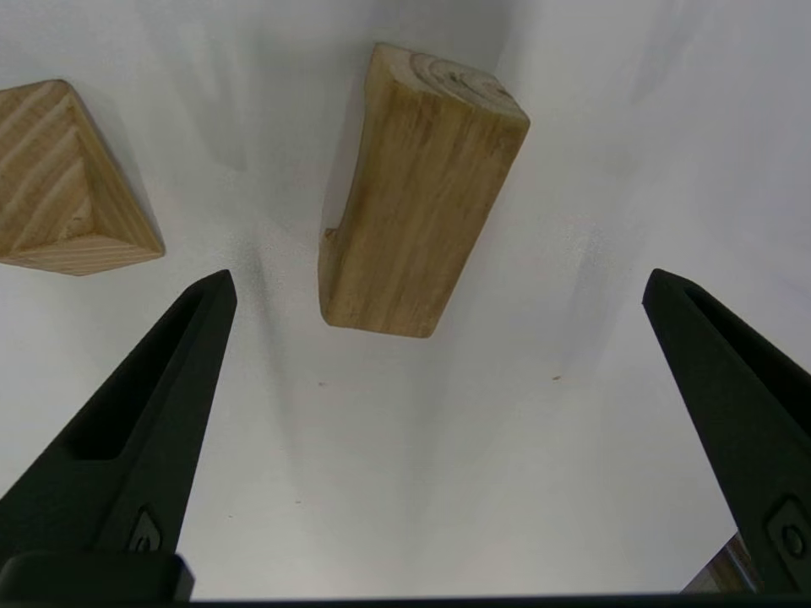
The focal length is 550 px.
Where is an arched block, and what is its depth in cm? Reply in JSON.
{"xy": [421, 191], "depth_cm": 11.4}
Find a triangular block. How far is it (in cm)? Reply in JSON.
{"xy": [49, 181], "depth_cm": 11.6}
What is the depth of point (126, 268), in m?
0.15
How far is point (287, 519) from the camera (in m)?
0.26
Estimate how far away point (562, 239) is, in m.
0.17
